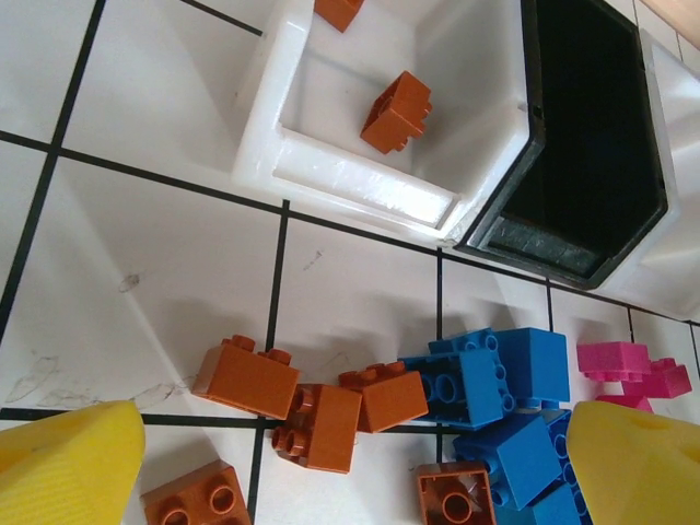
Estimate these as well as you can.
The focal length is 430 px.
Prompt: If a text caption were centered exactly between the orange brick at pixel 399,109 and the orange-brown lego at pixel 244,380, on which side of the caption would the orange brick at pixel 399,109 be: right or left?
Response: right

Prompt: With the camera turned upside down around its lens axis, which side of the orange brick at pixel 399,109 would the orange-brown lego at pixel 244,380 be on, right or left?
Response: right

